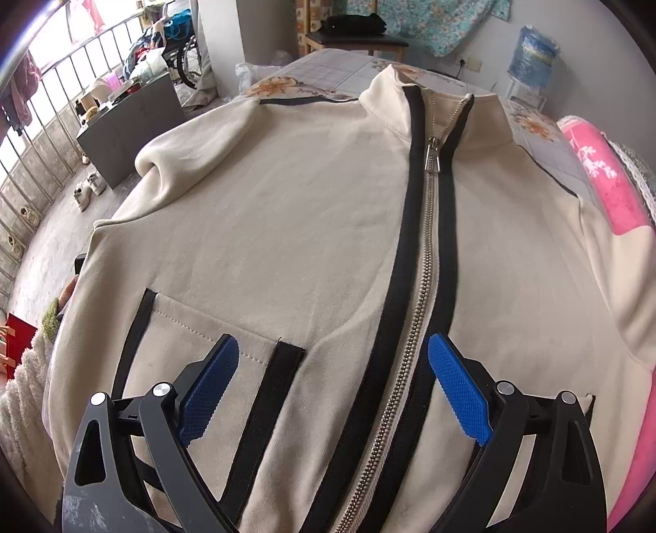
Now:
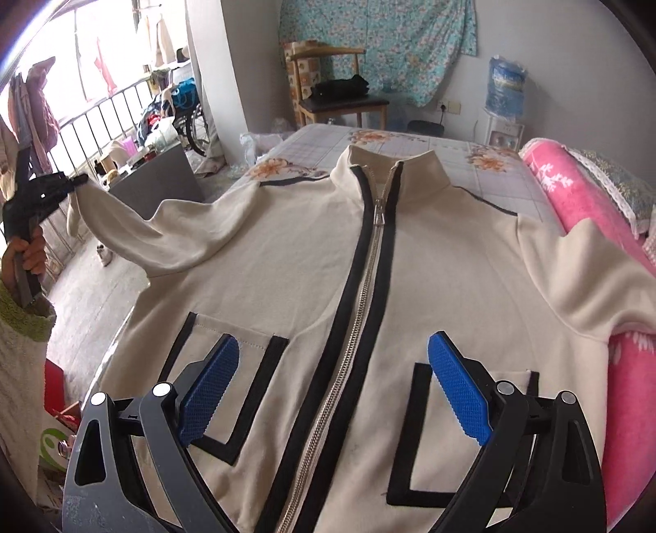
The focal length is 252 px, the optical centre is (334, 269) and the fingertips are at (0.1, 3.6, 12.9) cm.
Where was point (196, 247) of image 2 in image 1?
[163, 184]
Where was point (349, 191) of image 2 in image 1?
[389, 121]
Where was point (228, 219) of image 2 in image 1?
[211, 142]
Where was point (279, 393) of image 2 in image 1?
[293, 440]
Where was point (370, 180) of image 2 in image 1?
[428, 109]
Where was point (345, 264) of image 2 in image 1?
[391, 223]
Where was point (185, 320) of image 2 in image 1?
[140, 302]
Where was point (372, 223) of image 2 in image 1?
[423, 167]
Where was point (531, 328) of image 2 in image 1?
[595, 343]
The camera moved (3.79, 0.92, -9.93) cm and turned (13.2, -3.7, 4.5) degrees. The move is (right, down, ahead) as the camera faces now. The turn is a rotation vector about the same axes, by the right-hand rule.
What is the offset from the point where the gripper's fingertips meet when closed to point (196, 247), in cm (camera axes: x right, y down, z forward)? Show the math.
Same point in image 1: (163, 184)
Lens distortion: too large to triangulate
Depth by eye ≈ 29.1 cm
Right of the camera ≈ -17.9 cm
Down from the camera ≈ -2.8 cm
From the fingertips = (right, down, depth) - fingertips = (-17.9, -2.8, 29.1) - (0.1, 3.6, 12.9) = (-18.0, -6.4, 16.2) cm
Is that point where the fingertips would close? no
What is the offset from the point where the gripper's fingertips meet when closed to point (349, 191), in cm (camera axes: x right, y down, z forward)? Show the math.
Same point in image 1: (389, 121)
Lens distortion: too large to triangulate
Depth by eye ≈ 33.5 cm
Right of the camera ≈ 2.1 cm
Down from the camera ≈ -10.7 cm
From the fingertips = (right, down, depth) - fingertips = (2.1, -10.7, 33.5) - (0.1, 3.6, 12.9) = (2.0, -14.3, 20.6) cm
Is that point where the fingertips would close? no
